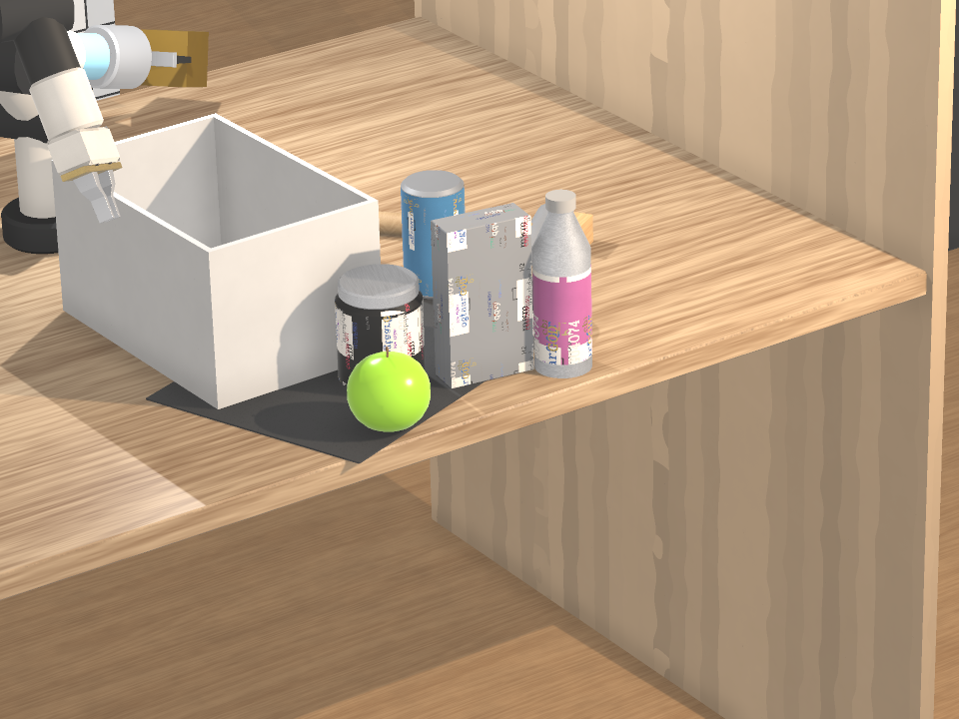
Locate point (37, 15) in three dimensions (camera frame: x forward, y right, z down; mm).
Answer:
(3357, -388, -302)

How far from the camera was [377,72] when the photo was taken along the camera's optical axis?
4.590 m

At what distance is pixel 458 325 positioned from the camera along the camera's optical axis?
12.382 feet

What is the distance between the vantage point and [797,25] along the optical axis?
4106 mm

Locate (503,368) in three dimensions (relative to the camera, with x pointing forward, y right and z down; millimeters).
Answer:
(3819, 24, 9)

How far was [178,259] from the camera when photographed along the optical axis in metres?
3.753

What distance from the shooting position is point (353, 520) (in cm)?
507.9

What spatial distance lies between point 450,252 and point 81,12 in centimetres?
172.3

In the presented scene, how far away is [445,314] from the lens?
12.384 feet

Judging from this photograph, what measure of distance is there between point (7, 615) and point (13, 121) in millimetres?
988

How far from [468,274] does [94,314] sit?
1.400 feet

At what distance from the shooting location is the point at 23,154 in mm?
4103

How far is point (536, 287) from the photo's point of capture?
3793 millimetres

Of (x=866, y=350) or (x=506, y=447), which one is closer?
(x=866, y=350)

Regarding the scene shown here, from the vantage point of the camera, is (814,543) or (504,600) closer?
(814,543)

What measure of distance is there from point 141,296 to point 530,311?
0.393 metres

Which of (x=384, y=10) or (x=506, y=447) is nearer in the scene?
(x=506, y=447)

